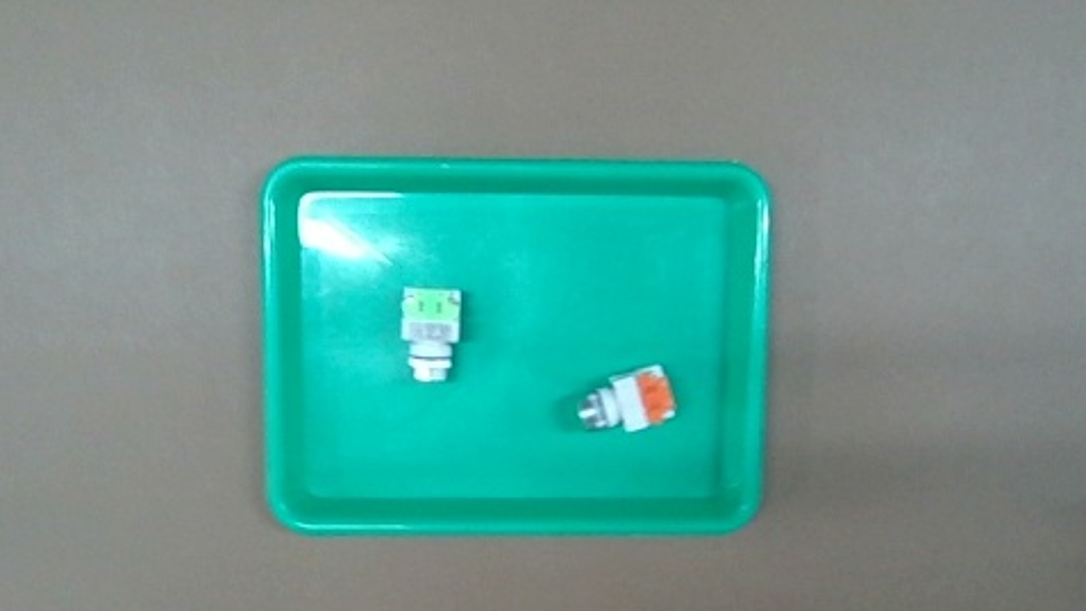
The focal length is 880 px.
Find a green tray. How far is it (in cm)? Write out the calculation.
Position in the image: (596, 271)
Endpoints: (264, 345), (764, 345)
Size in the image = 764 − 264 = 500 px
True size ≈ 33.7 cm
Depth = focal length × true size / size in the image = 880 × 33.7 / 500 = 59.3 cm
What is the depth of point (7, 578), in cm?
62.0
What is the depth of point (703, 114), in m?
0.603
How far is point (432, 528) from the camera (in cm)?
60.6
